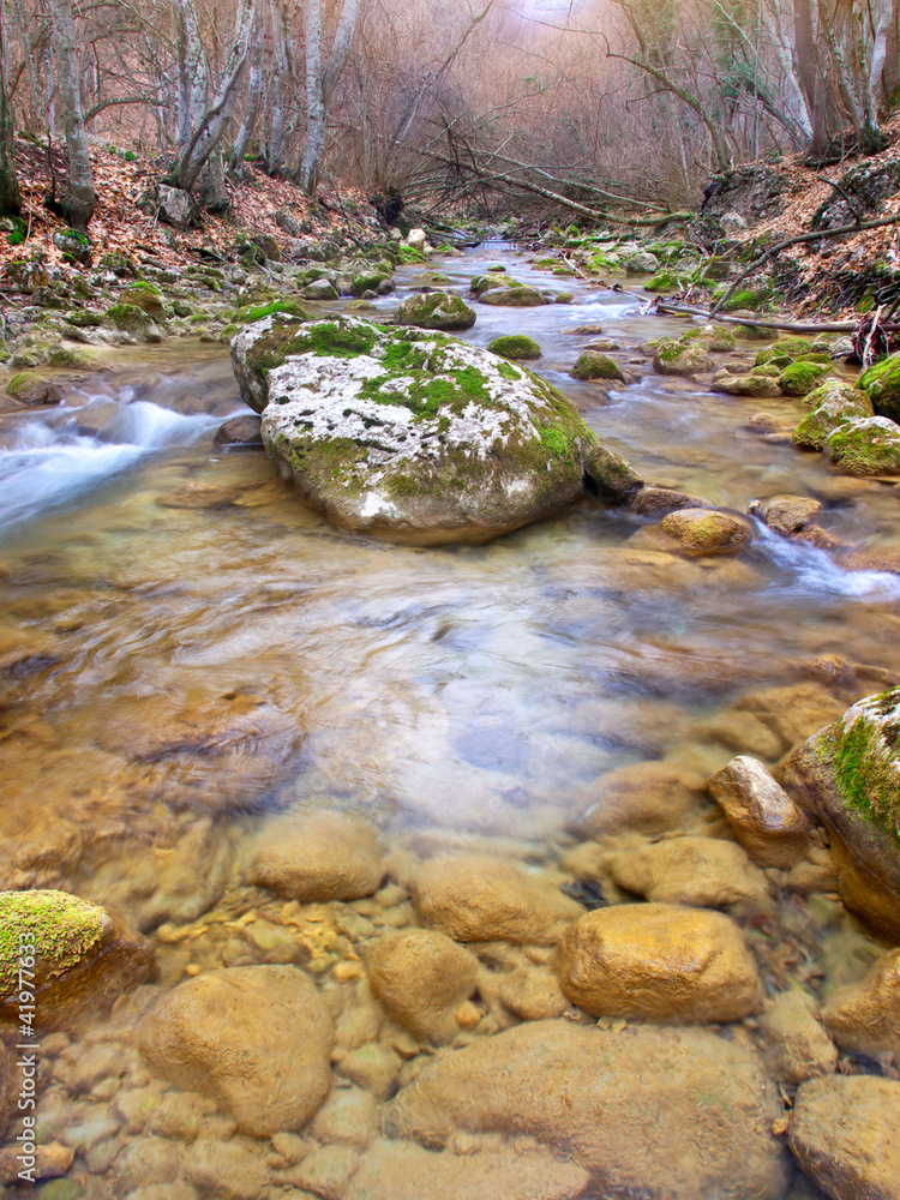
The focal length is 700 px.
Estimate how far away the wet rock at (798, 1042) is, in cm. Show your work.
Endpoints: (775, 995), (812, 1077)
Actual size ≈ 22.9 cm
Size in the image = √((812 − 775)² + (1077 − 995)²) = 90 px
Distance from the camera = focal length × actual size ÷ size in the image = 700 × 22.9 ÷ 90 = 178.1 cm
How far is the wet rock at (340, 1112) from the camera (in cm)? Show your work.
Endpoints: (310, 1122), (379, 1122)
Actual size ≈ 16.3 cm
Size in the image = 379 − 310 = 69 px
Distance from the camera = focal length × actual size ÷ size in the image = 700 × 16.3 ÷ 69 = 165.4 cm
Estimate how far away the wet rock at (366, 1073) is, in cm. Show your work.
Endpoints: (345, 1054), (396, 1089)
Actual size ≈ 15.7 cm
Size in the image = √((396 − 345)² + (1089 − 1054)²) = 62 px
Distance from the camera = focal length × actual size ÷ size in the image = 700 × 15.7 ÷ 62 = 177.3 cm
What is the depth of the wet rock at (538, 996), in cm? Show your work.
Endpoints: (499, 999), (567, 999)
Actual size ≈ 18.7 cm
Size in the image = 567 − 499 = 68 px
Distance from the camera = focal length × actual size ÷ size in the image = 700 × 18.7 ÷ 68 = 192.5 cm
